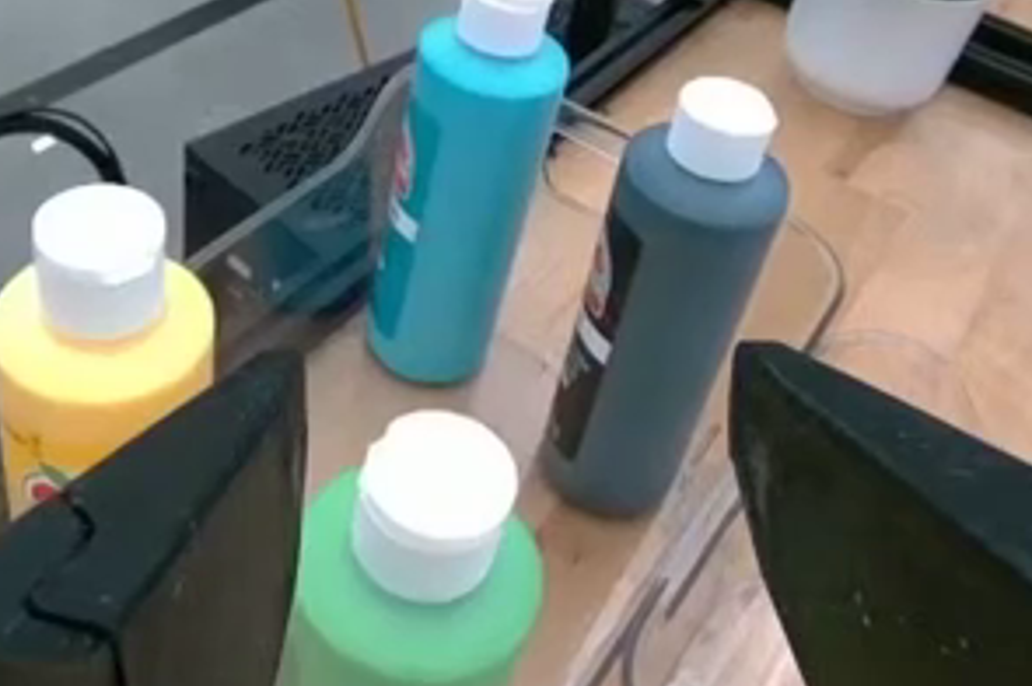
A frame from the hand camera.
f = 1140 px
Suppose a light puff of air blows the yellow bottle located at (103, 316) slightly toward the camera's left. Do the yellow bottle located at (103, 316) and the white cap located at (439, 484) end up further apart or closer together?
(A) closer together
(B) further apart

B

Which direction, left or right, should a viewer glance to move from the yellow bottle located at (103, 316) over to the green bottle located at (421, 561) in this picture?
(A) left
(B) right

B

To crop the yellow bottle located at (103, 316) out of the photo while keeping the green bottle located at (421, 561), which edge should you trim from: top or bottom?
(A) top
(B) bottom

A

